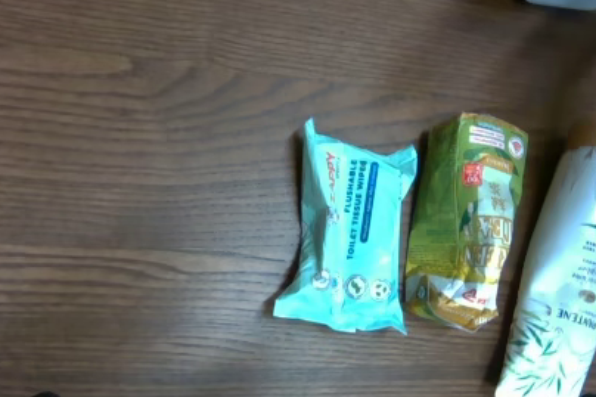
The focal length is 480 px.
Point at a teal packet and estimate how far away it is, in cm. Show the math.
Location: (342, 292)
Endpoints: (337, 330), (368, 151)
Span in pixels = √((368 − 337)² + (330 − 151)²) = 182 px
Real span ≈ 11.0 cm
Depth = focal length × real span / span in pixels = 480 × 11.0 / 182 = 29.0 cm
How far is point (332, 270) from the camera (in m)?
0.281
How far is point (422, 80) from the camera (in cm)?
35.1
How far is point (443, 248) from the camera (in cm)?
30.5
